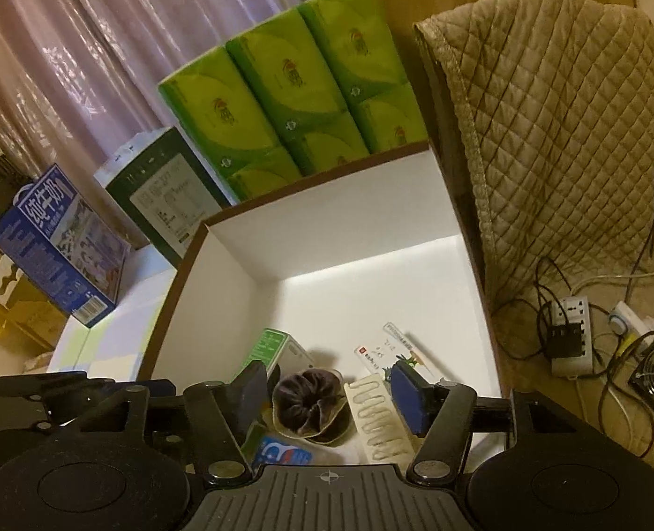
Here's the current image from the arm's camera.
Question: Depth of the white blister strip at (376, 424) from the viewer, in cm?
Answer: 21.7 centimeters

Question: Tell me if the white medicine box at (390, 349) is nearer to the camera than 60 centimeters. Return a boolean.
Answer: true

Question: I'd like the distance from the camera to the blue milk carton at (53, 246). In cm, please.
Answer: 47.3 centimeters

